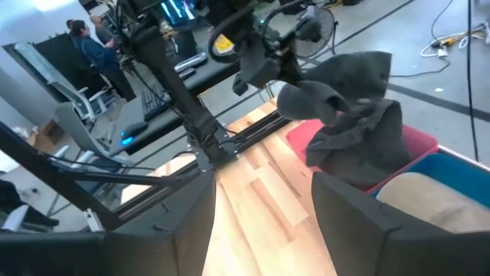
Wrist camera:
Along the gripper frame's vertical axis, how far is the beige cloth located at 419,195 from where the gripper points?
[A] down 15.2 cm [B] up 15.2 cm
A
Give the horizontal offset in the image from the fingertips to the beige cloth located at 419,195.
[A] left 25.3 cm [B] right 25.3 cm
B
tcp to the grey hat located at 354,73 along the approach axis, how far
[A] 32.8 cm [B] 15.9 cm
A
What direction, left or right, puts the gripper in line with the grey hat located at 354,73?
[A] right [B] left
A
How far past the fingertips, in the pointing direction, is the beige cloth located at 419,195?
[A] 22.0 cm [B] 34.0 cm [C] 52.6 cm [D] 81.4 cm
A
